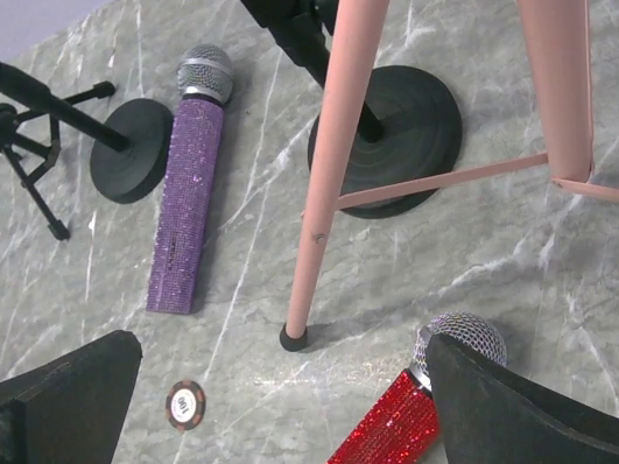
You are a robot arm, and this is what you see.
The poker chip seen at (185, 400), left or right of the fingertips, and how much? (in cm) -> left by 8.7 cm
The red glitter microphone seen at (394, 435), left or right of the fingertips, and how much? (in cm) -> right by 5.9 cm
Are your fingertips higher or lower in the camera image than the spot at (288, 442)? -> higher
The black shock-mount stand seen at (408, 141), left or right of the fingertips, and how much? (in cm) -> right by 7.9 cm
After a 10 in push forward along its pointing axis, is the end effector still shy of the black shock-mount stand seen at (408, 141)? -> nope
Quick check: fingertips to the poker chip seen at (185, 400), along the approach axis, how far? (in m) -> 0.106 m
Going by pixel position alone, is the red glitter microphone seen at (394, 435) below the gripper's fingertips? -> yep
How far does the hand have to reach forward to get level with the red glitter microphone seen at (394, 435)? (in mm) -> 33 mm
